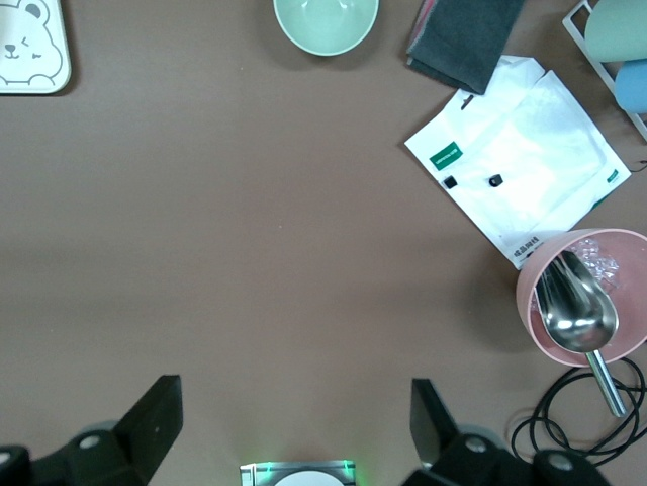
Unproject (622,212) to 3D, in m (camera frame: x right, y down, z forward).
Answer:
(0.443, -0.049, 0.580)

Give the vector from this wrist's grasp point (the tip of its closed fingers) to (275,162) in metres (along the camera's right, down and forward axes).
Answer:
(-0.058, -0.172, 0.370)

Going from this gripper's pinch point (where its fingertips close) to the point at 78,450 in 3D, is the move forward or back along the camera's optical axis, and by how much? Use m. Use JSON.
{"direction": "back", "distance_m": 0.063}

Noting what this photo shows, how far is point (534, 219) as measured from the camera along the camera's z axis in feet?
1.864

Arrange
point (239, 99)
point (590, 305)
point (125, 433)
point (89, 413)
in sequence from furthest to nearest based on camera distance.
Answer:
point (89, 413), point (590, 305), point (239, 99), point (125, 433)

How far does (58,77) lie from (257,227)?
311 millimetres

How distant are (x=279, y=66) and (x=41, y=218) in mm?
385

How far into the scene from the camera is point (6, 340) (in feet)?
1.889

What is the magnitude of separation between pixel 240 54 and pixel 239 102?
59 mm

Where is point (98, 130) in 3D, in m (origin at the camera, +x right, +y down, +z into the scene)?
(-0.299, -0.151, 0.510)

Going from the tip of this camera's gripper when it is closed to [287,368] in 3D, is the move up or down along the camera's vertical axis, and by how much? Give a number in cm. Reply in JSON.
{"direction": "down", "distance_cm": 13.4}

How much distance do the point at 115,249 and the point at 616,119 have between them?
72.9 centimetres

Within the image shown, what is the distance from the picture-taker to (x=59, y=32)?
1.566 ft

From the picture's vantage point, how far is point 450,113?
52.2cm

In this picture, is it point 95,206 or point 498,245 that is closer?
point 95,206

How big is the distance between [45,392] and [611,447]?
95.5 cm

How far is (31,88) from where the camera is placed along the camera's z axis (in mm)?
490

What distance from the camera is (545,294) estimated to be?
0.573 metres

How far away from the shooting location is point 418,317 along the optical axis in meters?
0.606

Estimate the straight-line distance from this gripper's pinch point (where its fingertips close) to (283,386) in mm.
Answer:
492

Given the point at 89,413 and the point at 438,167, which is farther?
the point at 89,413

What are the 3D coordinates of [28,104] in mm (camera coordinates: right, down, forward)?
(-381, -179, 497)

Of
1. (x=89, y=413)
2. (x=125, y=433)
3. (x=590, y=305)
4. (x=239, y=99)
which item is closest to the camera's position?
(x=125, y=433)

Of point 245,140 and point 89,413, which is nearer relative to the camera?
point 245,140

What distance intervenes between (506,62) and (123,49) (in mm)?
494

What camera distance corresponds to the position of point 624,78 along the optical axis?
46.9cm

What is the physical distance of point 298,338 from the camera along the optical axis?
60.3 centimetres
